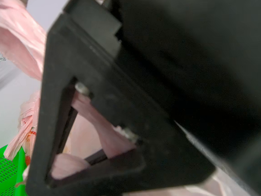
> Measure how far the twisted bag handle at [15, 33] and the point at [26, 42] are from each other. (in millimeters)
Roughly 7mm in a straight line.
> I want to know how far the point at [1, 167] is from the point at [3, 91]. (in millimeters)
About 259mm, straight-line.
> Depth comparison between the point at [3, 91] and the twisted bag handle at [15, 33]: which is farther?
The point at [3, 91], I'd say.
